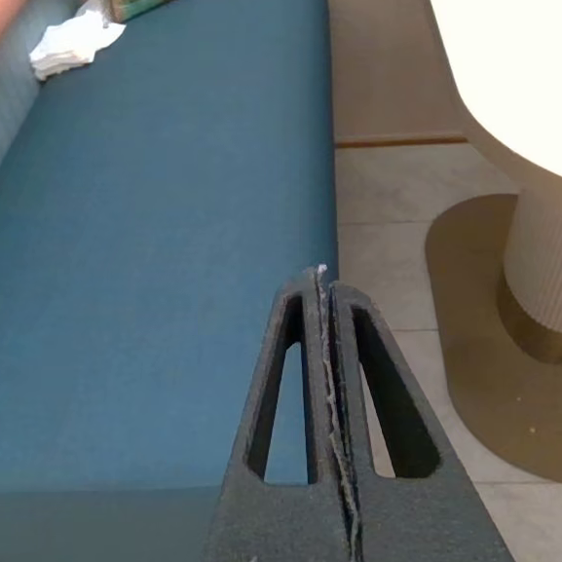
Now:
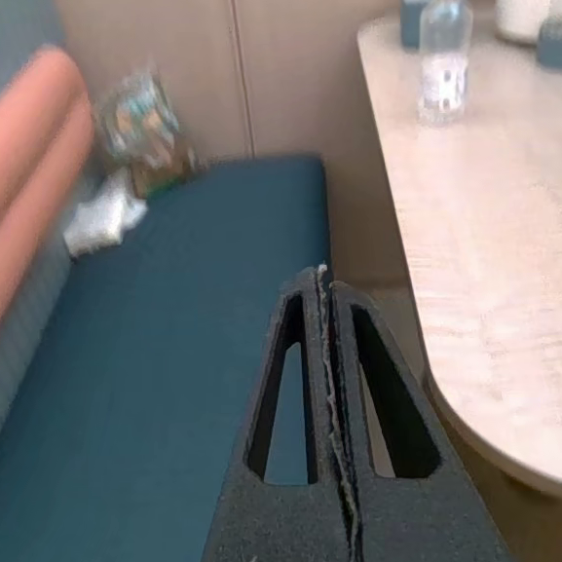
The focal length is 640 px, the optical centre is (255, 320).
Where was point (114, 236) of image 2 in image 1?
[85, 56]
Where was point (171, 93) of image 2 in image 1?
out of view
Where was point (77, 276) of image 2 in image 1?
[44, 99]
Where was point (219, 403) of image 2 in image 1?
[202, 223]
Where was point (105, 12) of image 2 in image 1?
out of view
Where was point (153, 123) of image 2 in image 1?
out of view
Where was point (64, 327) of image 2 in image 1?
[28, 150]
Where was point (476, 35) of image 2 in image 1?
out of view
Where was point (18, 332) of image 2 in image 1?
out of view
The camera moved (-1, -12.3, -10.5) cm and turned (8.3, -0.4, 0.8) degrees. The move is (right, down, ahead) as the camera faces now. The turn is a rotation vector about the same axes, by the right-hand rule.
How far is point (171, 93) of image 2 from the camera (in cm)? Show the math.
Match in image 1: out of view, so can't triangulate
Depth: about 150.4 cm
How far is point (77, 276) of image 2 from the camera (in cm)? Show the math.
Match in image 1: (44, 99)
Lens distortion: small
Corrected for the turn = (44, 99) rotated by (-8.3, 0.4, -0.8) degrees = (54, 202)
Parallax in y = 202 - 276 = -74 px
Pixels from centre = 202 - 320 = -118 px
Depth = (focal length * move down - pixels from centre * move ahead) / parallax = (640 * (-12.3) - (-118) * (-10.5)) / (-74) = (-7872 - 1239) / (-74) = -9111 / (-74) = 123.1 cm
